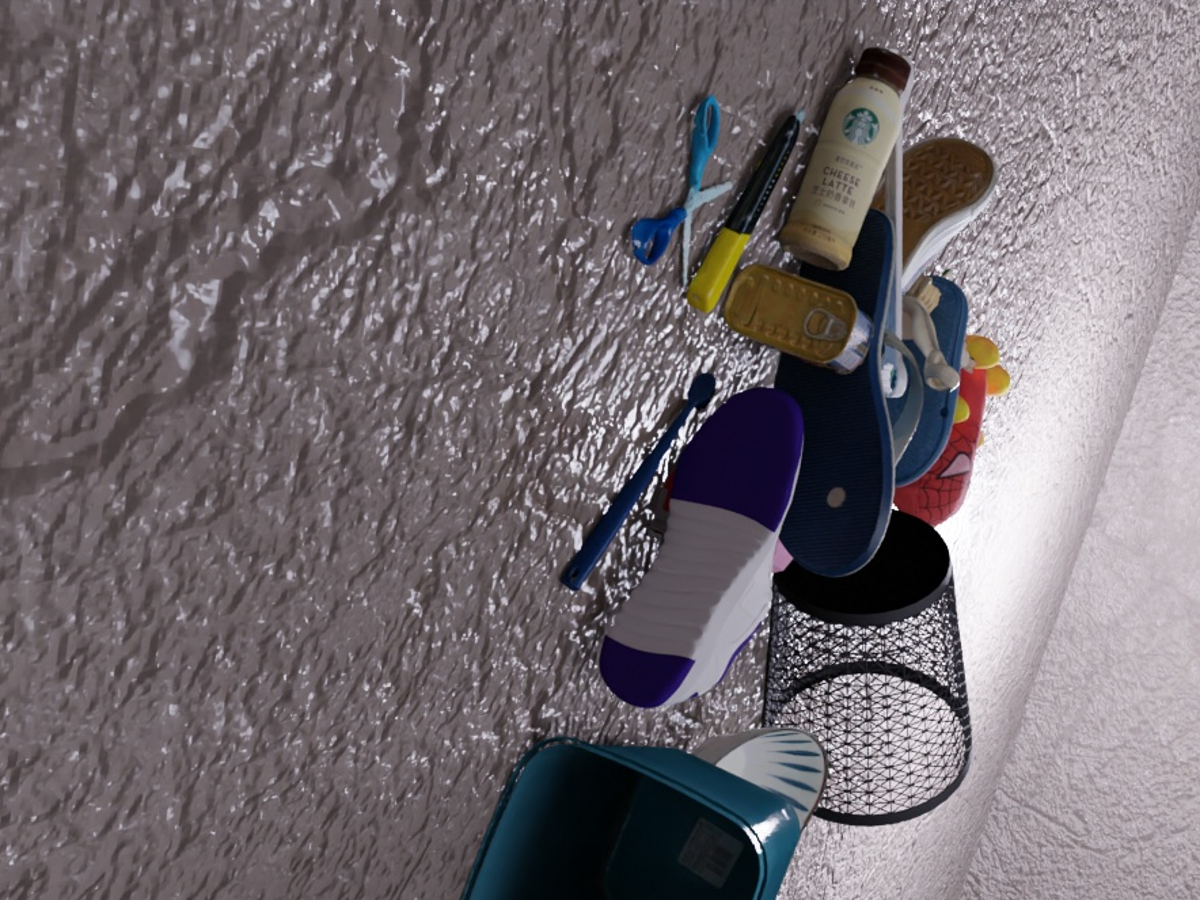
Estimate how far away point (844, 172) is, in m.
0.912
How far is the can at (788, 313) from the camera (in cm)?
91.1
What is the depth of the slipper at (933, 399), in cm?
120.6
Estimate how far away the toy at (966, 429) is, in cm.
136.8
